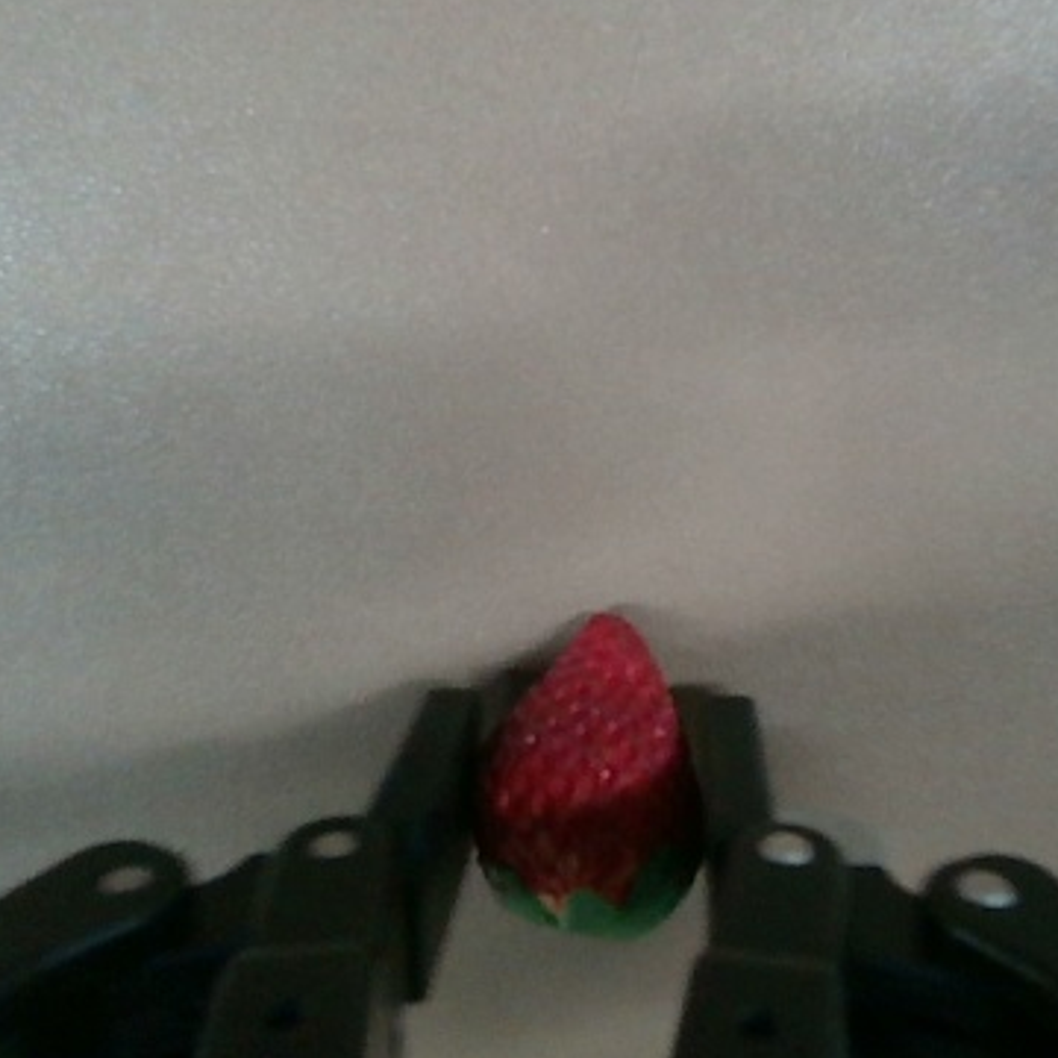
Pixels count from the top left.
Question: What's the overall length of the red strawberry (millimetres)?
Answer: 38 millimetres

